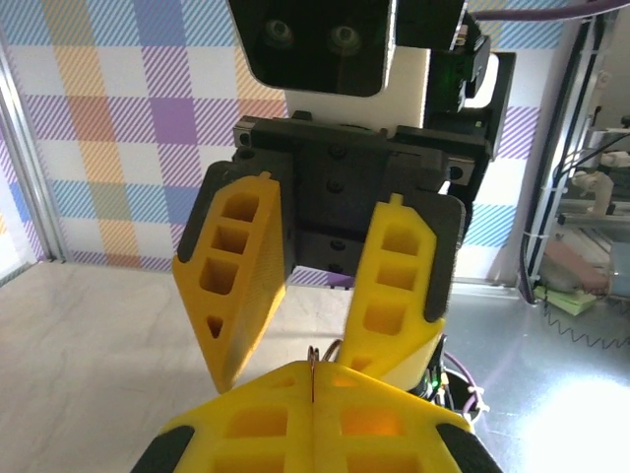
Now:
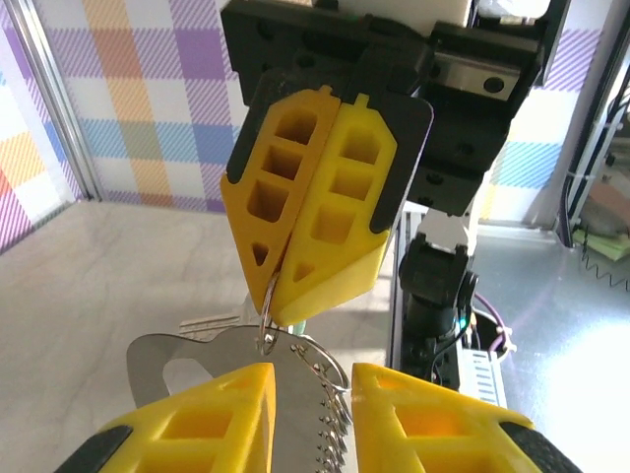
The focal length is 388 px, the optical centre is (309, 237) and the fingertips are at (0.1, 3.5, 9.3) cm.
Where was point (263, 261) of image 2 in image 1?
[218, 333]
